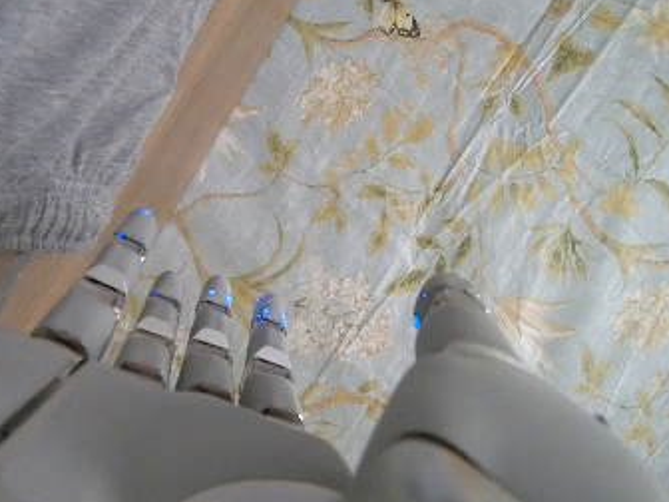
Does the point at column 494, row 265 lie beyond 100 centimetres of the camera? No
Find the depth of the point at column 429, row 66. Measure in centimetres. 55.2 centimetres
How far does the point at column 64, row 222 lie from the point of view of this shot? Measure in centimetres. 19.9 centimetres
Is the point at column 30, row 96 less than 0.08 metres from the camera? No
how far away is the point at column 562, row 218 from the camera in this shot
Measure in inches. 22.5 inches
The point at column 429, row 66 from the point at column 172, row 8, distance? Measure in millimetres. 392 millimetres
